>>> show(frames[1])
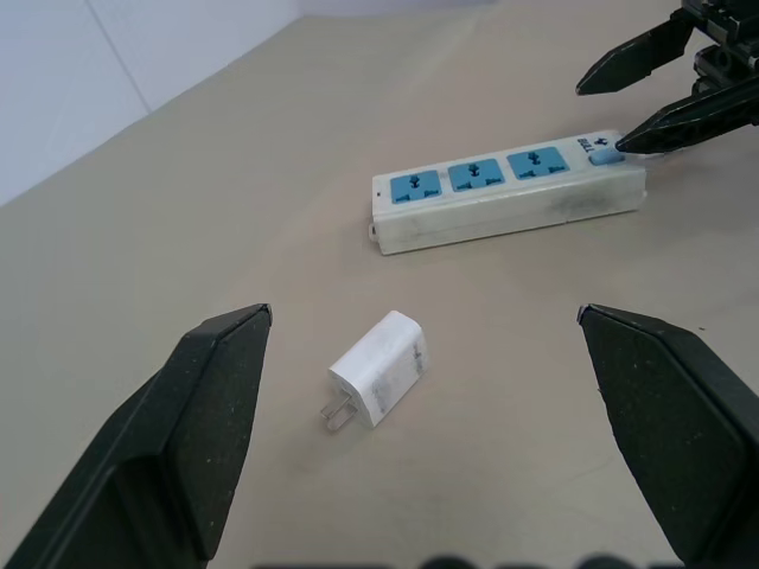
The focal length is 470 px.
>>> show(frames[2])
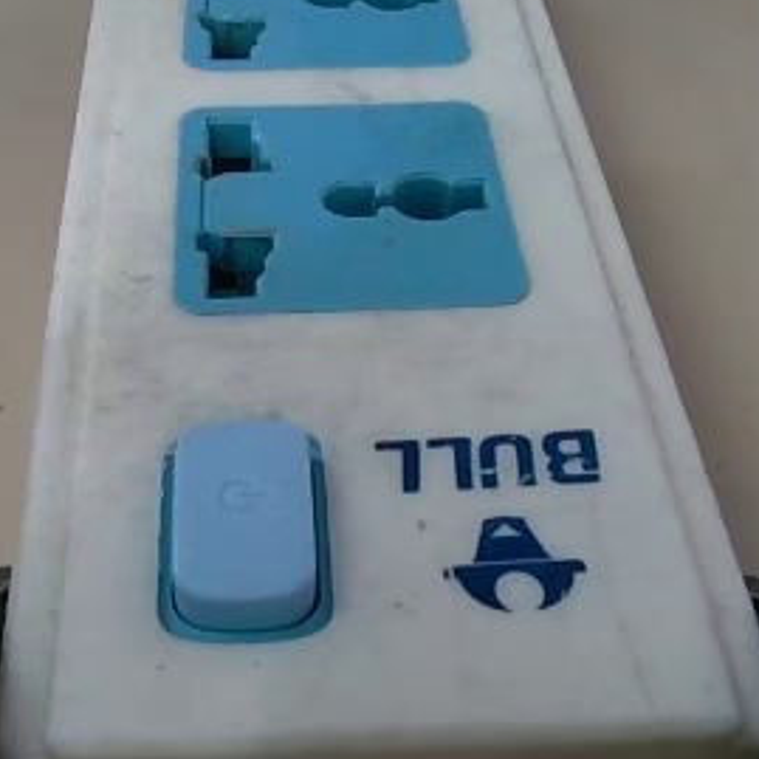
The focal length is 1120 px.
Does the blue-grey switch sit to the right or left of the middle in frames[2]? left
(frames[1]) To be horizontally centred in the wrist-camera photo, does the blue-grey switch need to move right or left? left
